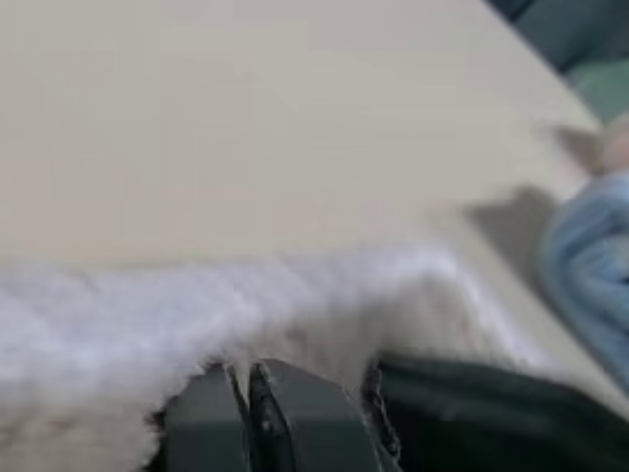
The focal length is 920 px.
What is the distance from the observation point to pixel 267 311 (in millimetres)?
122

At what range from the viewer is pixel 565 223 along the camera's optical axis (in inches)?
12.78

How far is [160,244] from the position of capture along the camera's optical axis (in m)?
0.166

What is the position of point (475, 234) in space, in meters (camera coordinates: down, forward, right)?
(0.000, 0.315, 0.052)

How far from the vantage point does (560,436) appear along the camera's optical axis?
0.414ft

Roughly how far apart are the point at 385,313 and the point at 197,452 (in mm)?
78

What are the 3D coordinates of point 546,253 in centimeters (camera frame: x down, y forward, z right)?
(0.7, 32.2, 7.6)

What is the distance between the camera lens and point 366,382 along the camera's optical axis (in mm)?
135

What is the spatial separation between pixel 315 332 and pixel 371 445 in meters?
0.055

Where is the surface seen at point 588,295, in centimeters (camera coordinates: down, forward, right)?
(2.0, 31.4, 8.8)

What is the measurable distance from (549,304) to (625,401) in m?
0.039

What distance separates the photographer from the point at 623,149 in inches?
20.96

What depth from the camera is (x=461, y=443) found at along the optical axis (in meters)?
0.127

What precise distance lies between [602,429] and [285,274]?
4.8 cm

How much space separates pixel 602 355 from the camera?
31.5 cm

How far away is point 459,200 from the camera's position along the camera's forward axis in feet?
1.081
